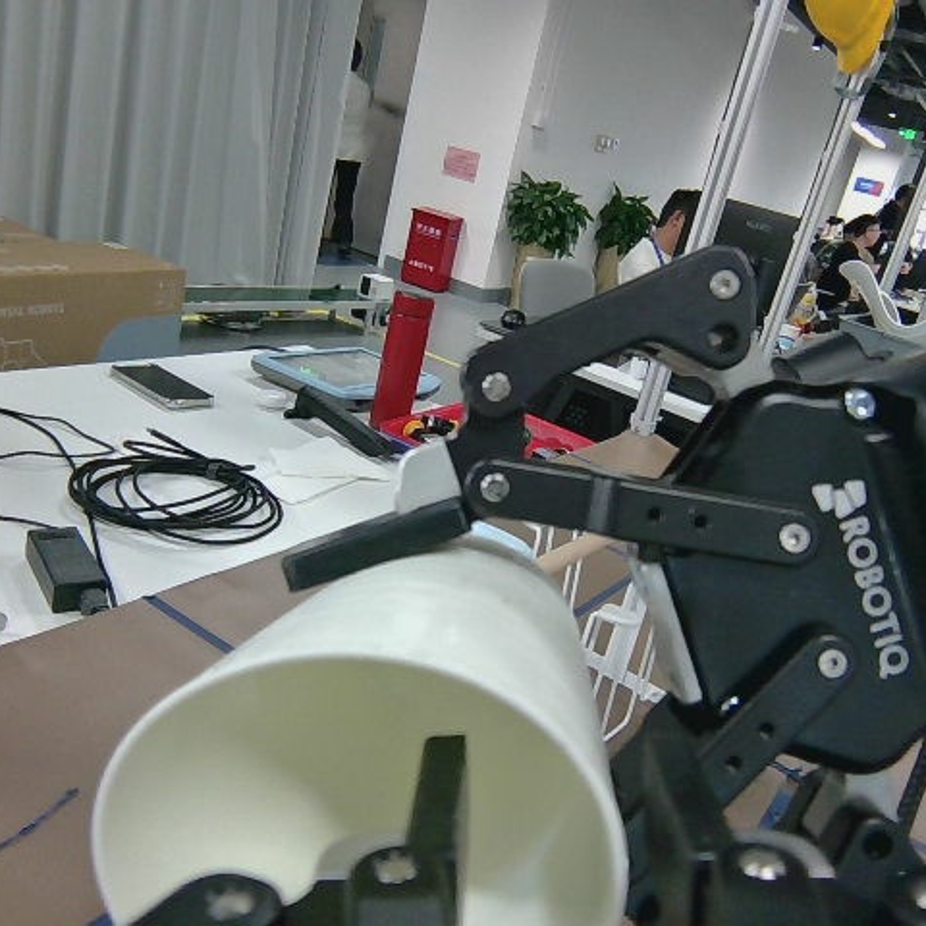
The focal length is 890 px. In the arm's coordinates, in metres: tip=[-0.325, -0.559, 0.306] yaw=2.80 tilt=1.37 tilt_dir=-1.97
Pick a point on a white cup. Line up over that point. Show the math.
White cup: pixel (272, 770)
Where the gripper would land: (555, 838)
Error right in the picture ≈ -0.055 m
Error up in the picture ≈ 0.017 m
Picture right, in the arm's axes = (cos(yaw), sin(yaw)) = (cos(2.80), sin(2.80)) = (-0.942, 0.335)
Picture up, in the arm's axes = (-sin(yaw), cos(yaw)) = (-0.335, -0.942)
Move = error right × picture right + error up × picture up = -0.055 × (-0.942, 0.335) + 0.017 × (-0.335, -0.942) = (0.046, -0.034) m
New position = tip + move = (-0.325, -0.559) + (0.046, -0.034) = (-0.279, -0.593) m
Length of the move = √(0.046² + (-0.034)²) = 0.057 m
Lined up before moving (within 0.02 m)? 0.057 ≥ 0.02, so no
